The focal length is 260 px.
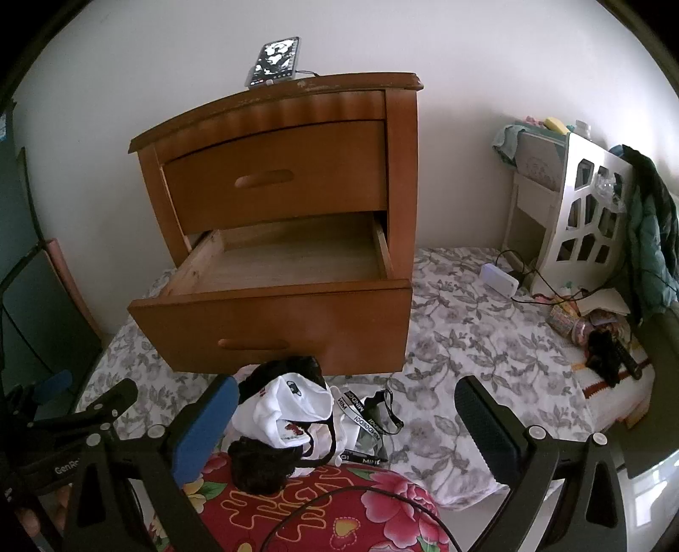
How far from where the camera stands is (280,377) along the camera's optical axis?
0.271 m

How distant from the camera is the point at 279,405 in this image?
0.256 meters

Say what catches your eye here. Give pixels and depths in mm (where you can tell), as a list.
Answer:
- phone [274, 60]
- white cut-out side table [586, 208]
- white power adapter [501, 278]: 606 mm
- red floral quilt [340, 510]: 198 mm
- underwear [289, 408]: 260 mm

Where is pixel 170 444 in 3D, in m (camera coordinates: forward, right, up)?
(0.062, -0.057, -0.048)

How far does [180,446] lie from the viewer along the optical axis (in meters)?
0.063

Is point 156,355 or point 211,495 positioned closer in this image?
point 211,495

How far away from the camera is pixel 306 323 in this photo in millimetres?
287

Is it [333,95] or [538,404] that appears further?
[538,404]

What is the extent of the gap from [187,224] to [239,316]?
26.9cm

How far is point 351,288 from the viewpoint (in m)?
0.259

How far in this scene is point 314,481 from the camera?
0.231 metres

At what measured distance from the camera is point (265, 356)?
0.327 m

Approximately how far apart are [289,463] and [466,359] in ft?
1.328

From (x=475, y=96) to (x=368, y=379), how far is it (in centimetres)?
81.6

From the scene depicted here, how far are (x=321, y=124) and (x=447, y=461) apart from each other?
54.9 cm

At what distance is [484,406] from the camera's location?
0.266 feet

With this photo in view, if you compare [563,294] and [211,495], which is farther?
[563,294]

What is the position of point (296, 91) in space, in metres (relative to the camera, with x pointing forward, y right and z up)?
(0.258, -0.062, 0.273)
